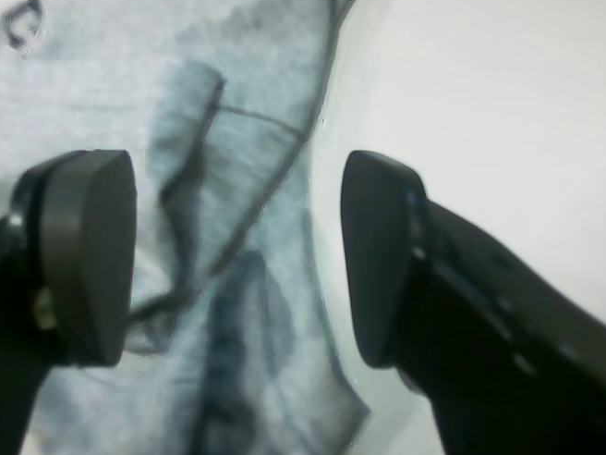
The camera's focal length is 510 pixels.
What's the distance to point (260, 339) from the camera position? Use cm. About 17.0 cm.
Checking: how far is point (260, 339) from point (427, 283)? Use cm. About 10.0 cm.
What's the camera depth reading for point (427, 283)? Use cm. About 8.1 cm.
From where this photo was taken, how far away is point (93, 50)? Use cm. About 22.0 cm.
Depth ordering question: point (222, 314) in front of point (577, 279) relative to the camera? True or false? False.
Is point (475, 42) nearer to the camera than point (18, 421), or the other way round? Point (18, 421).
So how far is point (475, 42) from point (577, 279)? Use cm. About 7.4 cm.
